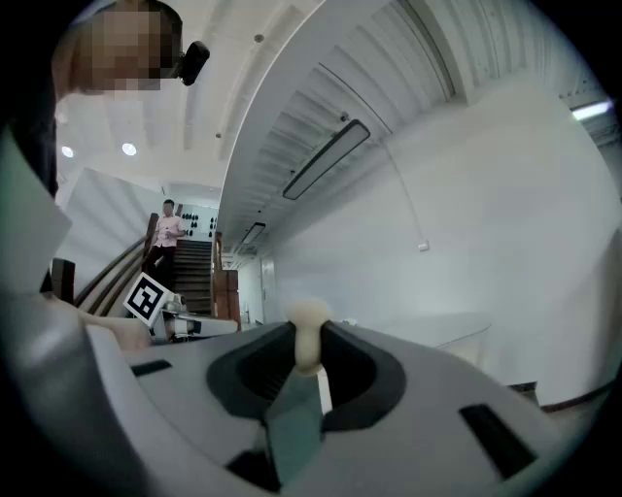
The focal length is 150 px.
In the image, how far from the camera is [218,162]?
4.105 m

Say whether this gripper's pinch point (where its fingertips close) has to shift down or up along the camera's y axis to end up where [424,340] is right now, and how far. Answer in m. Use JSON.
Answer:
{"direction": "down", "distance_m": 0.747}

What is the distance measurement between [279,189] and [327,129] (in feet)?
3.979

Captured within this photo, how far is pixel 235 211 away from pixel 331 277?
88.25 inches

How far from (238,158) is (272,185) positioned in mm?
851

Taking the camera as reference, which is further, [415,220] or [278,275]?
[278,275]

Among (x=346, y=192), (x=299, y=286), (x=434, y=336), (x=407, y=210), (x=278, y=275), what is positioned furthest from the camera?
(x=278, y=275)

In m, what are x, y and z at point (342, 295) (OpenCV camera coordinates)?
(0.378, 0.595, 1.774)

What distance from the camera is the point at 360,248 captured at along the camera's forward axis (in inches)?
64.32

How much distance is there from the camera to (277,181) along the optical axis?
2.037 meters

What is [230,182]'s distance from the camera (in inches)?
63.28

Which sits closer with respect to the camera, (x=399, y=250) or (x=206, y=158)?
(x=399, y=250)

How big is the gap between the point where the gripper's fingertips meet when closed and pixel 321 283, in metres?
2.066

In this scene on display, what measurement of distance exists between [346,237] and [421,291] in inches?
40.93

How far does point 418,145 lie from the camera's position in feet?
3.564

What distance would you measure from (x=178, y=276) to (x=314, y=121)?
14.476 ft

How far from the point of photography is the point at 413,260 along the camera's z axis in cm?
115.1

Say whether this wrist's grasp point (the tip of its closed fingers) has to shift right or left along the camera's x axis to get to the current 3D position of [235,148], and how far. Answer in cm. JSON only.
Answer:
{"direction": "left", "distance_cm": 73.2}

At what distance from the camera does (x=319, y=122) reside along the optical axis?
1.209 metres

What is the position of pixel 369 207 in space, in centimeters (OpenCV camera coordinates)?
(64.9, -47.1, 156.1)

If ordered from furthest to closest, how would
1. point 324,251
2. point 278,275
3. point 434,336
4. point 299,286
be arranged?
point 278,275
point 299,286
point 324,251
point 434,336

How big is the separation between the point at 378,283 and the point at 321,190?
5.488 feet

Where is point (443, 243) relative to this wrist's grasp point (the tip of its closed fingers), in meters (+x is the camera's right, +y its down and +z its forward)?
(1.069, -0.097, 0.844)

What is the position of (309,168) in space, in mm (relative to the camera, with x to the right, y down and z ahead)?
(-32, -823, 1383)

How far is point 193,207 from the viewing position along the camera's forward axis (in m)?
5.469

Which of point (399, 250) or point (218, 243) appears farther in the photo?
point (218, 243)

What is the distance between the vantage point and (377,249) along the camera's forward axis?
4.780ft
